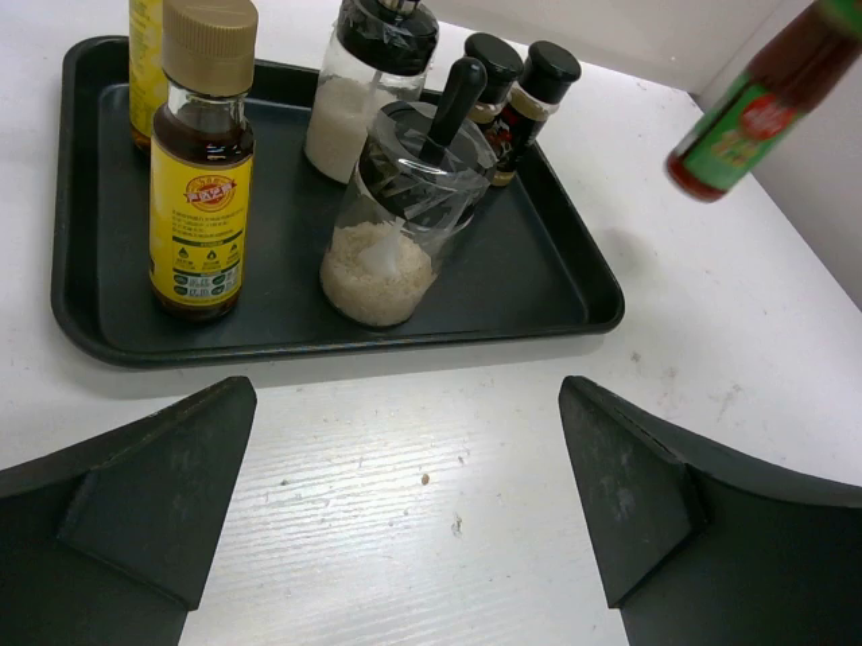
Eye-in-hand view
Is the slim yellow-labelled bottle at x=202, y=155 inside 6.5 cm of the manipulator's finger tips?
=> No.
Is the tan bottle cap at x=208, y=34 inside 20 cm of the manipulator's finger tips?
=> Yes.
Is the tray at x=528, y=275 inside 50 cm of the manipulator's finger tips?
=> Yes.
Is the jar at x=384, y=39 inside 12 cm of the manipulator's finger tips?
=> No.
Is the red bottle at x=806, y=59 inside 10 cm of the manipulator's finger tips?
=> No.
